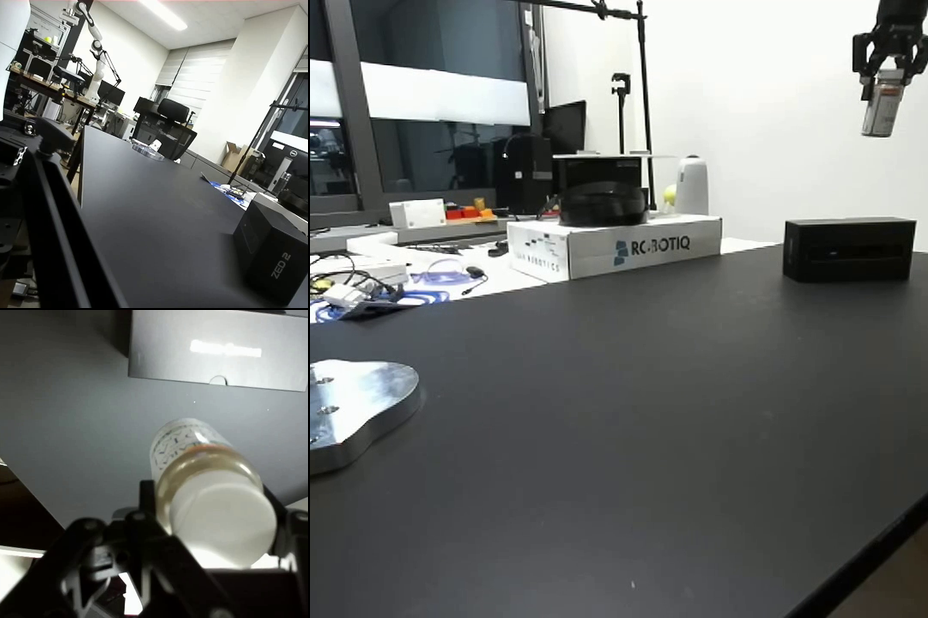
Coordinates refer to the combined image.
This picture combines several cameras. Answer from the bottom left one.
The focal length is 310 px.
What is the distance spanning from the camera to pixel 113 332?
406 millimetres

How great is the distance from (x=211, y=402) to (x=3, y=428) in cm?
31.1

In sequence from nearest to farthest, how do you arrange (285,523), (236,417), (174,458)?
(285,523), (174,458), (236,417)

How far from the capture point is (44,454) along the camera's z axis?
1.603ft

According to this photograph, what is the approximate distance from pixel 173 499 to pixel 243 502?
3.0 centimetres

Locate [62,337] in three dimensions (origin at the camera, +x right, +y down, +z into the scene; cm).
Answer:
(-11.8, -16.4, 40.5)

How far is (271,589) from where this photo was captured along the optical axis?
0.089 metres

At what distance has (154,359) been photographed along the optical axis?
1.080ft

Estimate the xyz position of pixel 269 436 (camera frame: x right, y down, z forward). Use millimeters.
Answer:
(183, -44, 502)

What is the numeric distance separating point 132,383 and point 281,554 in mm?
357

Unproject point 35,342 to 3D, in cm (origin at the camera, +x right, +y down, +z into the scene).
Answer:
(-15.4, -15.8, 40.5)

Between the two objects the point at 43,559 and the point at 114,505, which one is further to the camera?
the point at 114,505

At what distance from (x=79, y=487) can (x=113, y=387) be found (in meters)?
0.182

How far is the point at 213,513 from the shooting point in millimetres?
134

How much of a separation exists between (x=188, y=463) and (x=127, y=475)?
0.371m

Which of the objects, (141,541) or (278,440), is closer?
(141,541)

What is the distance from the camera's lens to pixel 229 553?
13.8 cm

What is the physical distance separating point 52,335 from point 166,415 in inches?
7.43

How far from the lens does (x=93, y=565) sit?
111 millimetres

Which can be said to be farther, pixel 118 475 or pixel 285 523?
pixel 118 475

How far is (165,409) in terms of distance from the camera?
46.6cm

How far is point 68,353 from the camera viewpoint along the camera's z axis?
0.415 m

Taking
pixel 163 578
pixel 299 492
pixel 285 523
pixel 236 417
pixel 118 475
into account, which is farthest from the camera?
pixel 299 492
